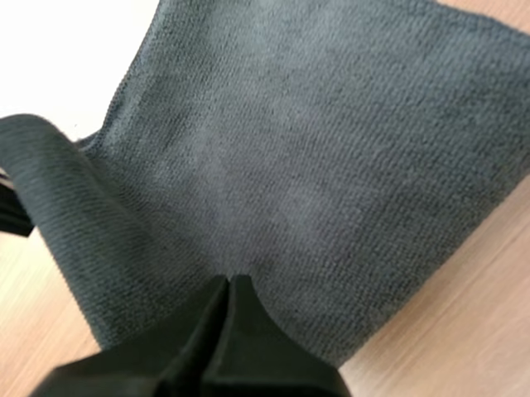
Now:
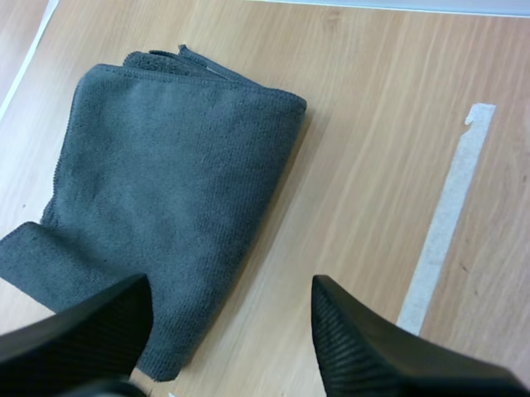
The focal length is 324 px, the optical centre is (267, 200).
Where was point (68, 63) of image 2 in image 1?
out of view
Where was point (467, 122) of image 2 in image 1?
out of view
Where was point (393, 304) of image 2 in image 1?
out of view
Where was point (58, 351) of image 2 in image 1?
on the gripper
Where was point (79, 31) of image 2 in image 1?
out of view
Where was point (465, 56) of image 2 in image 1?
out of view
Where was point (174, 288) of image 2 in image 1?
hidden
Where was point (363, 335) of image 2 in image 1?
on the gripper
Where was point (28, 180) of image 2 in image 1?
[80, 91]
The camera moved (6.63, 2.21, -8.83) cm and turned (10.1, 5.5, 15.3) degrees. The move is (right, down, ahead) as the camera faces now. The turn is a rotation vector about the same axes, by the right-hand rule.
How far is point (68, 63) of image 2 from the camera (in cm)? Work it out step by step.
Match in image 1: out of view, so can't triangulate
Depth by eye ≈ 33.2 cm
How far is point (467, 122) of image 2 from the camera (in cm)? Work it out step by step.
Match in image 1: out of view, so can't triangulate
Depth by eye ≈ 18.6 cm
